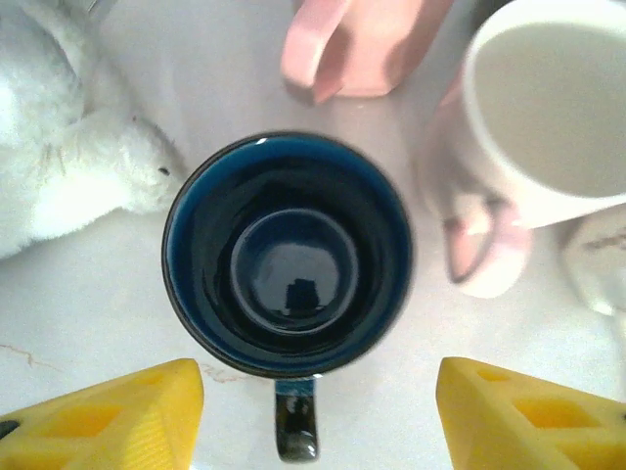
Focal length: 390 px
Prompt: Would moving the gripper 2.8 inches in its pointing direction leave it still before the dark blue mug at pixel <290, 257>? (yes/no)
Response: Yes

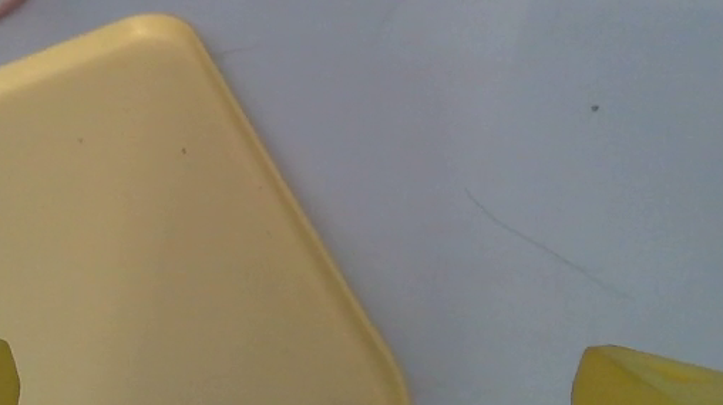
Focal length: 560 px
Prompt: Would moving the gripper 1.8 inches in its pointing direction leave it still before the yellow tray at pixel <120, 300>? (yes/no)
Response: Yes

